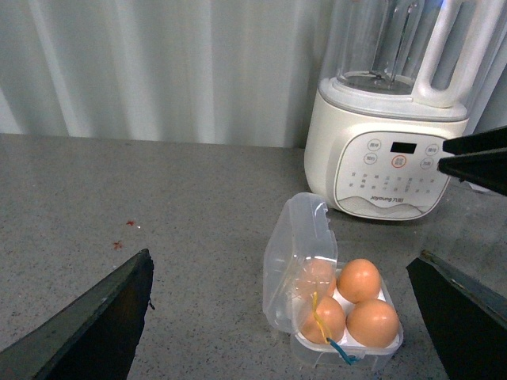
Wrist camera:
[request] If the white blender is dragged toward the lid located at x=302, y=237, which side of the white blender leads, left or right?
A: left
B: right
[reply] A: left
[request] Viewing this photo on a small screen that starts at the top and scrolls down, which of the lid or the egg located at x=372, y=321 comes into view first?
A: the lid
B: the egg
[reply] A: the lid
[request] In pixel coordinates with the origin at the top-left and y increasing downward, which has the smaller y value: the egg located at x=372, y=321 or the lid?
A: the egg
B: the lid
[reply] B: the lid
[request] From the camera's view, which side of the white blender faces away from the lid, left or right, so a sideways reach there won't hit the lid?
A: left
B: right
[reply] B: right
[request] After exchanging the two side halves of this picture, would the right half contain the egg located at x=372, y=321?
A: no
B: yes
[reply] A: no
